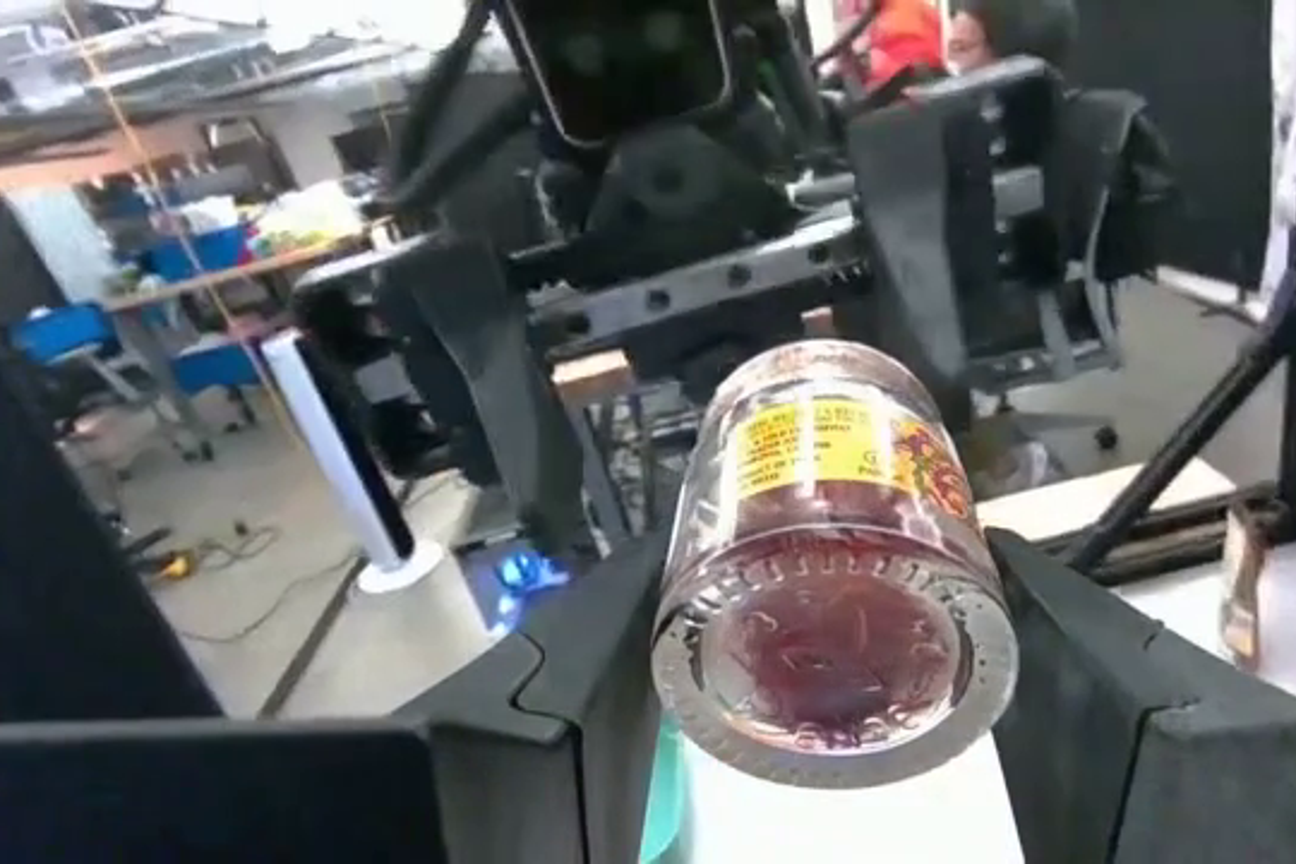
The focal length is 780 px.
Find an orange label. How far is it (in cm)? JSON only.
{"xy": [824, 440], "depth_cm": 9.5}
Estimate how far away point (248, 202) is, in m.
4.75
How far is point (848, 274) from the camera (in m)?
0.20
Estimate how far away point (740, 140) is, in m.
0.19
